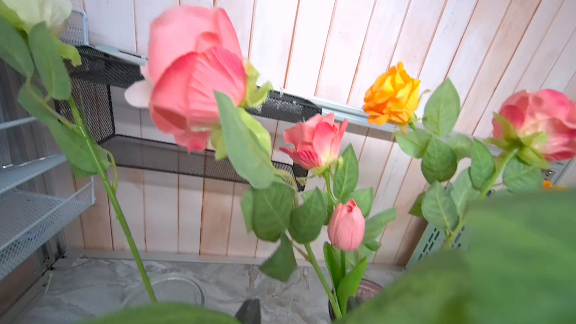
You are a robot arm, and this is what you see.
Left or right: which way does the stem near column 82, row 128 travel to reach the orange rose near column 393, row 94 in this shot?
1) right 2) left
1

robot gripper, reach the stem near column 82, row 128: which vertical image direction?
1) up 2) down
1

